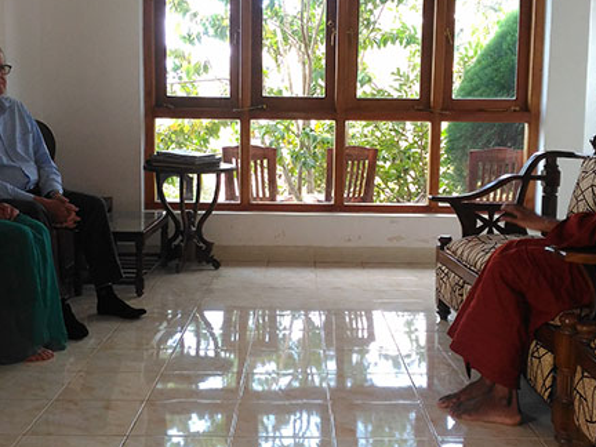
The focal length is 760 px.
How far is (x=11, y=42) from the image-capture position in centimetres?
492

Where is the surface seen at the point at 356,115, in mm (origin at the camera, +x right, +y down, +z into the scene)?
(432, -799, 5627)

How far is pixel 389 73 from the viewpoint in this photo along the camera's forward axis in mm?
5628

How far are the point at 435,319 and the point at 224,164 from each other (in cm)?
210

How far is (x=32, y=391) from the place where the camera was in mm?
2851

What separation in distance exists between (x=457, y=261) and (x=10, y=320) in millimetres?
2009

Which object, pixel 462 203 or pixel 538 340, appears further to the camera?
pixel 462 203

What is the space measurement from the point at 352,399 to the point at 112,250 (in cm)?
165

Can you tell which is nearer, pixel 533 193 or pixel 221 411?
pixel 221 411

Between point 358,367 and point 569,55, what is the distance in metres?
3.33

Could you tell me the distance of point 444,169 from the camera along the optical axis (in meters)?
5.76

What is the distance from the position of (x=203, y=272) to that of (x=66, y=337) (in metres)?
1.78

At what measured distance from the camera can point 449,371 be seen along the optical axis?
3.15 meters

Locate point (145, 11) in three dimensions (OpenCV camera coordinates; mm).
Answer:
(-1099, -1527, 5453)

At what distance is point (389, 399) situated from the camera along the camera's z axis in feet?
9.26

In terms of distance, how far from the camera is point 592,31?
158 inches

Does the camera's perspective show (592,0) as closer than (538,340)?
No

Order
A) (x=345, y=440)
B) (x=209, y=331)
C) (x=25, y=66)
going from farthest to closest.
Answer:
(x=25, y=66), (x=209, y=331), (x=345, y=440)

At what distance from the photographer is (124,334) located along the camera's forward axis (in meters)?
3.64

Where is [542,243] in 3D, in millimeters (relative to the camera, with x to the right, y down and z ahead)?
(851, 69, 2671)

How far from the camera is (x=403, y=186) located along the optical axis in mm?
5781

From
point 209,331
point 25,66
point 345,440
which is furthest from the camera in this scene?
point 25,66

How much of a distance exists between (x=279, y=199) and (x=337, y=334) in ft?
7.40
